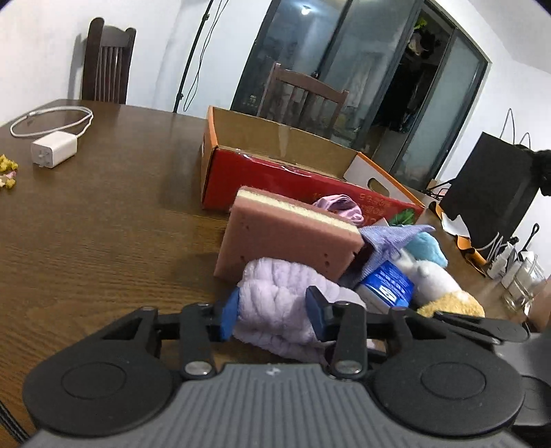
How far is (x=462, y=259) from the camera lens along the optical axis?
46.6 cm

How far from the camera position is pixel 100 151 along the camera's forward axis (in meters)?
0.291

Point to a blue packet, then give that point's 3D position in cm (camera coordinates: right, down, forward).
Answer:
(389, 284), at (11.2, 5.3, 23.0)

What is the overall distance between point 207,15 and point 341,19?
1.075 meters

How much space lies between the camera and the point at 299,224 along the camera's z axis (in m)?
0.175

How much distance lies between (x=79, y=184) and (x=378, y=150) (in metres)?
3.717

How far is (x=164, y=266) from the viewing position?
190 millimetres

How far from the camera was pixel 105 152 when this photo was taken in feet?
0.963

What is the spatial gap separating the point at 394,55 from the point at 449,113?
0.936m

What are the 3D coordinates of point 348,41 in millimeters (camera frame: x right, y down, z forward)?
(605, -1554, 1632)

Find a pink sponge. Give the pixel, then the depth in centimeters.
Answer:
(289, 238), 17.9 centimeters

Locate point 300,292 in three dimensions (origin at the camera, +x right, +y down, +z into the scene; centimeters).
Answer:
(1.6, 3.8, 15.6)

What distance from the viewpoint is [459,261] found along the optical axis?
1.468 feet

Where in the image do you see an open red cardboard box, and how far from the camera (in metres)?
[276, 172], 0.257 metres

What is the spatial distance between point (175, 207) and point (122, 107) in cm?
43.9

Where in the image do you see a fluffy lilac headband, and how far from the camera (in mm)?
[276, 303], 145 mm

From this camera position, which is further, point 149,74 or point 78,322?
point 149,74

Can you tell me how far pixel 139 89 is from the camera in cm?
123.2

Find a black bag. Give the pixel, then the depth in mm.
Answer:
(489, 193), 545 mm

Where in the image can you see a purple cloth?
(389,241)

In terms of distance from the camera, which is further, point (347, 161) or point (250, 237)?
point (347, 161)

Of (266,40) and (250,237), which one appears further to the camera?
(266,40)

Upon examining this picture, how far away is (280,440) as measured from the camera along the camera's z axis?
37 millimetres
